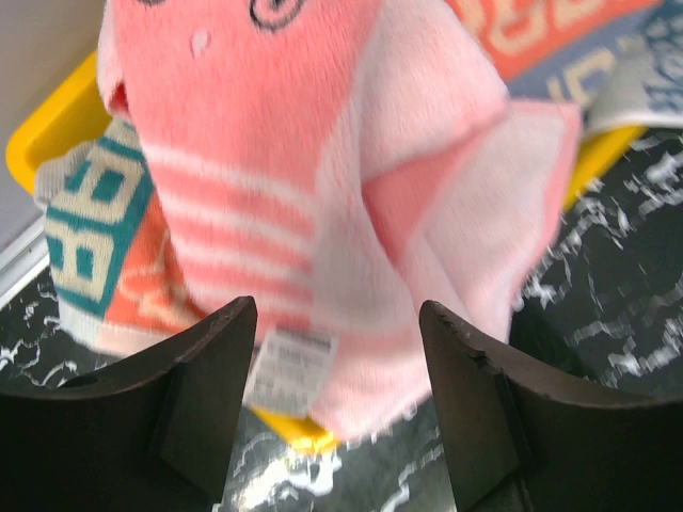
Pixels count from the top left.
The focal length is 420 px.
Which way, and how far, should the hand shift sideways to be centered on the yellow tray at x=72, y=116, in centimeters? left by 14.7 centimeters
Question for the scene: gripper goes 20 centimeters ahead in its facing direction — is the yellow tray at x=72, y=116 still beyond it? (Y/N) N
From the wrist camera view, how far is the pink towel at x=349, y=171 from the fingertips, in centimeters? 5.1 centimeters
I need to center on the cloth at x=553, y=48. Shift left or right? right
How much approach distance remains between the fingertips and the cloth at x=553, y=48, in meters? 0.125 meters
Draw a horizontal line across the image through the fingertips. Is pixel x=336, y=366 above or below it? below
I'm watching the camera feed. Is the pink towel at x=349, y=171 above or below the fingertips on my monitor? above
